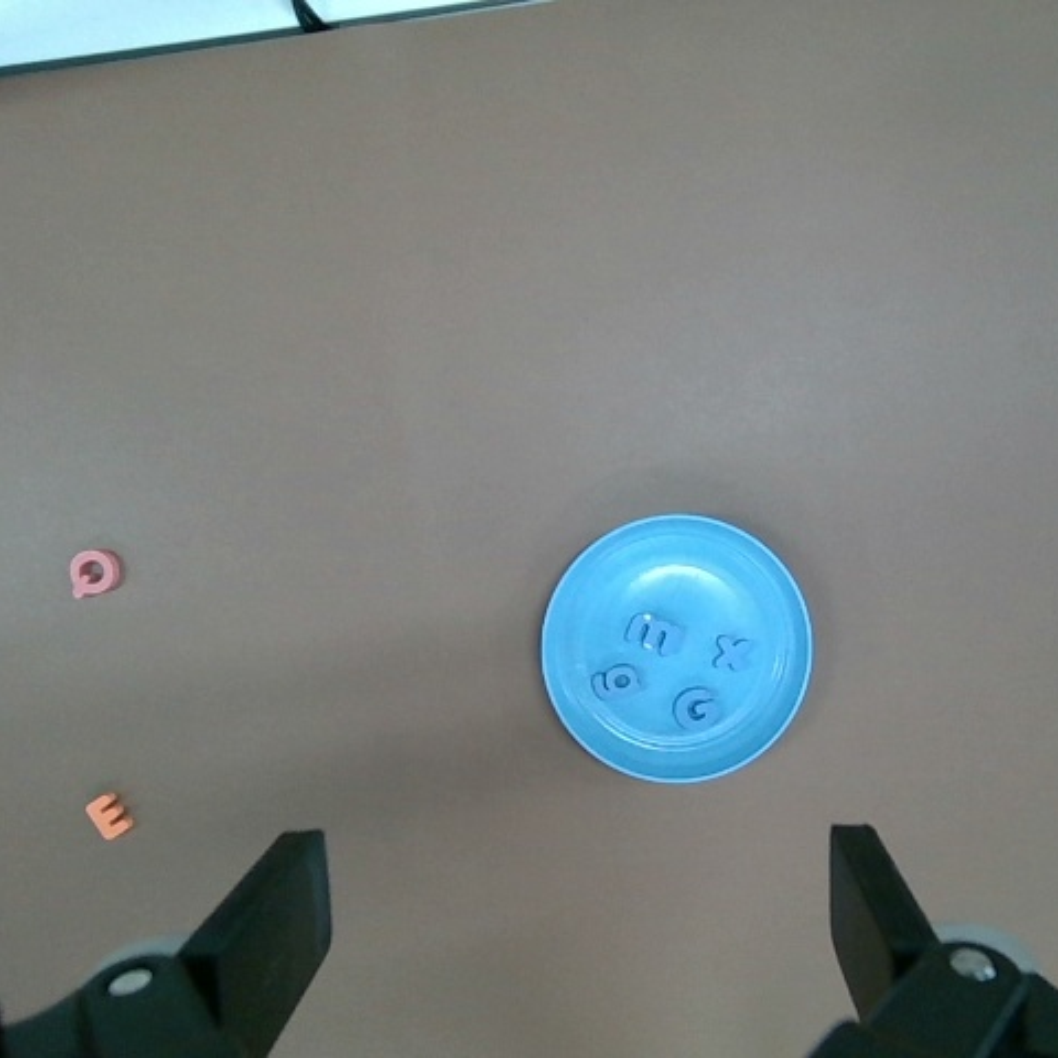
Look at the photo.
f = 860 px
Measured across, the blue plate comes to 20.0 centimeters.
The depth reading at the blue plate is 64.0 centimeters.
